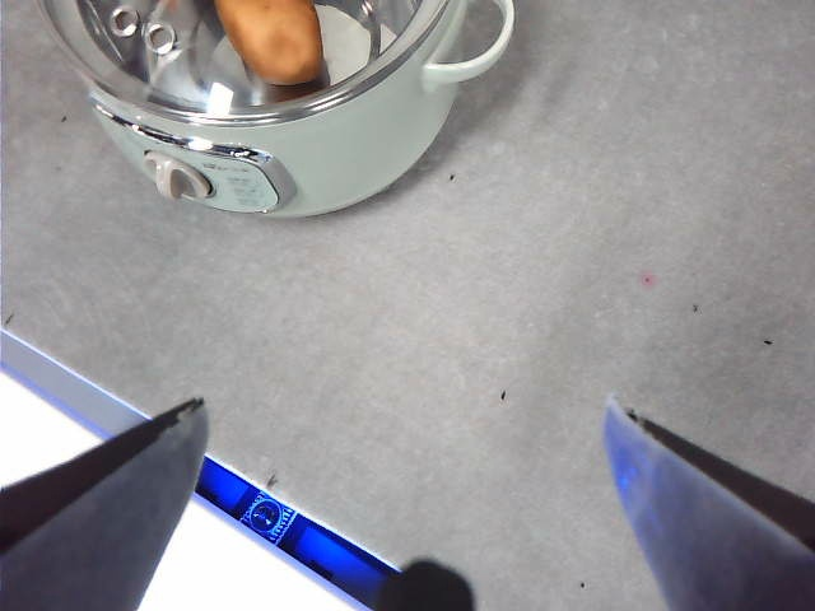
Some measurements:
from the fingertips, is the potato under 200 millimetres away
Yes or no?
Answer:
No
